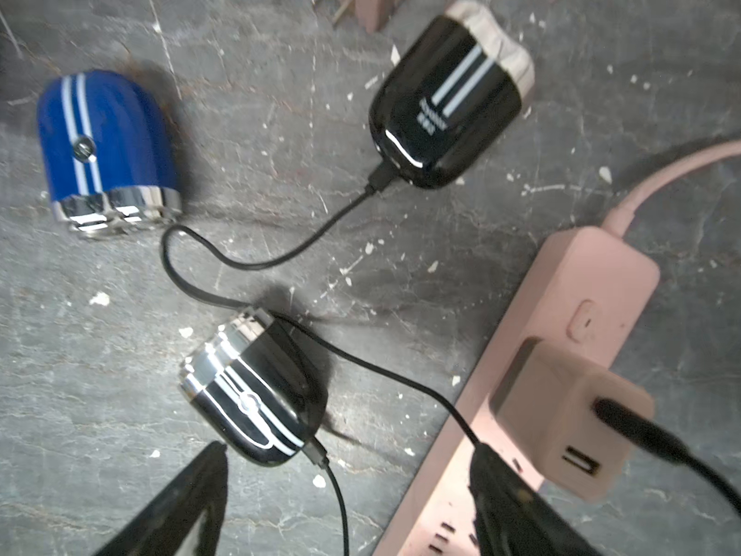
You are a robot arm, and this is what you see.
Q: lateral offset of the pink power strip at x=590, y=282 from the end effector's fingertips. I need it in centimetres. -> 11.0 centimetres to the right
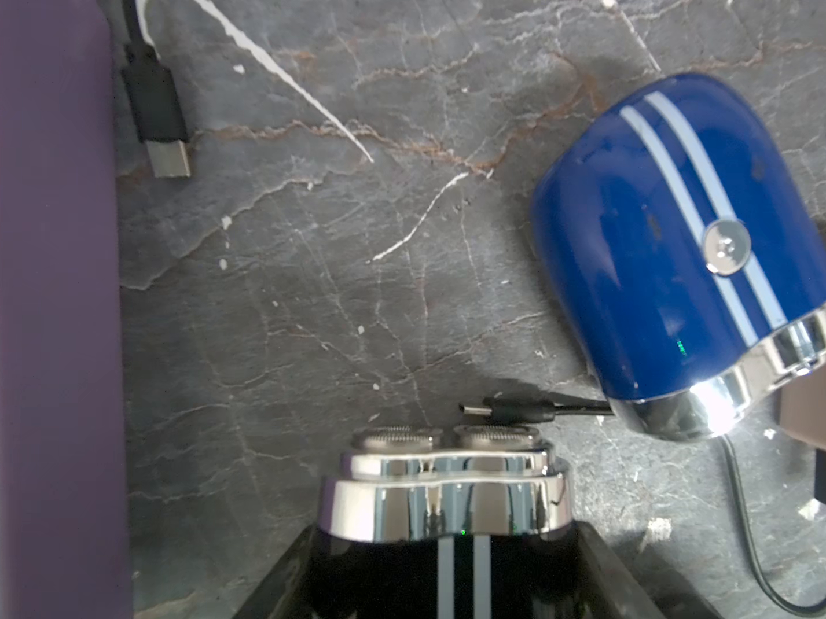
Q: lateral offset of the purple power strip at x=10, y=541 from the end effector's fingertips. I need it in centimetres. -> 7.8 centimetres to the left
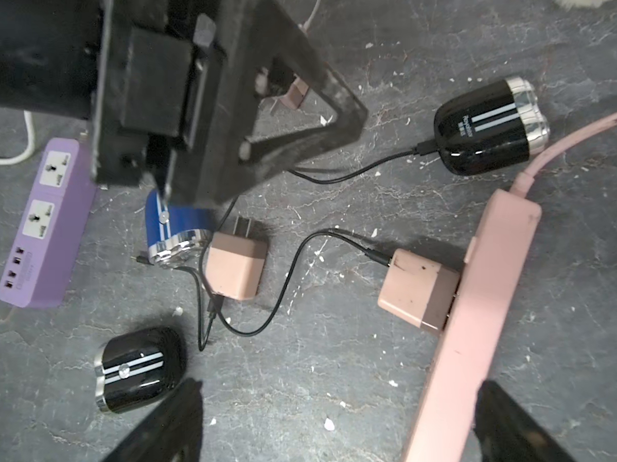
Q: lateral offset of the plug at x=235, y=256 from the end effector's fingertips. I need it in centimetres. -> 8.7 centimetres to the left
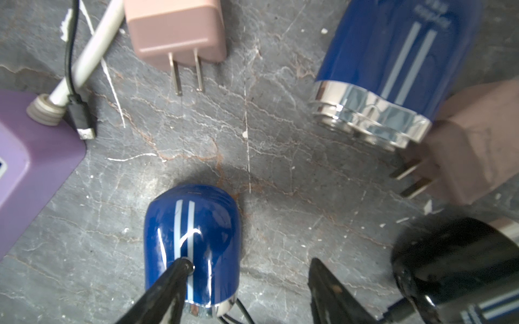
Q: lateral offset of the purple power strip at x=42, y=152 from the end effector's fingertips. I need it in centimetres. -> 10.8 centimetres to the left
